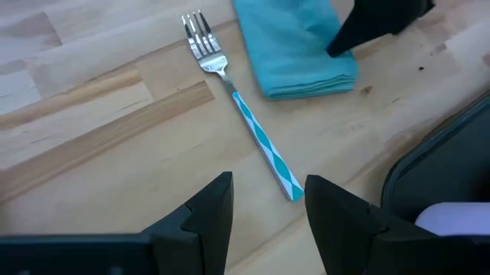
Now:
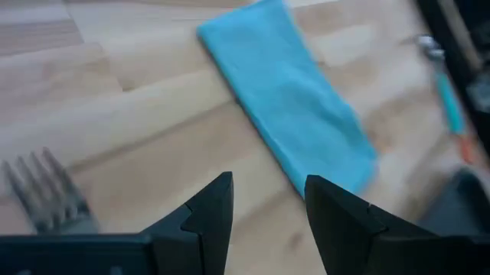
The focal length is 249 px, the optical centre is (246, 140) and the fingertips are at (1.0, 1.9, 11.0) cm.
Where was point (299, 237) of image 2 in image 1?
[369, 89]
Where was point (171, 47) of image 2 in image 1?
out of view
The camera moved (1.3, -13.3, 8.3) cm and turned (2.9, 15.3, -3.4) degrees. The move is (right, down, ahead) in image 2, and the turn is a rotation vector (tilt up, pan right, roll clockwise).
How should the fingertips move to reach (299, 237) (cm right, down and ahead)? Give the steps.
Same point in image 1: (369, 89)
Lens distortion: small
Corrected for the turn = (369, 89) rotated by (-2.9, -15.3, 3.4) degrees = (296, 111)
Disparity in y = 111 − 237 = -126 px
Pixels from centre = 111 − 140 = -29 px
Depth = (focal length × move down − pixels from centre × move ahead) / disparity = (249 × (-13.3) − (-29) × 8.3) / (-126) = (-3311.7 − (-240.7)) / (-126) = -3071 / (-126) = 24.4 cm
Right of the camera = (x − centre x) × depth / focal length = (299 − 246) × 24.4 / 249 = 5.2 cm
Down from the camera = (y − centre y) × depth / focal length = (237 − 140) × 24.4 / 249 = 9.5 cm
Offset = (right, down, depth) − fingertips = (5.2, 9.5, 24.4) − (1.0, 1.9, 11.0) = (4.2, 7.6, 13.4) cm
If I closed now, would that point be between the fingertips? no
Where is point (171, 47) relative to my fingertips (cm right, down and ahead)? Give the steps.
Same point in image 1: out of view, so can't triangulate
Depth by eye ≈ 21.2 cm
Right of the camera = (x − centre x) × depth / focal length = (171 − 246) × 21.2 / 249 = -6.4 cm
Down from the camera = (y − centre y) × depth / focal length = (47 − 140) × 21.2 / 249 = -7.9 cm
Offset = (right, down, depth) − fingertips = (-6.4, -7.9, 21.2) − (1.0, 1.9, 11.0) = (-7.4, -9.8, 10.2) cm
If I closed now, would that point be between the fingertips? no
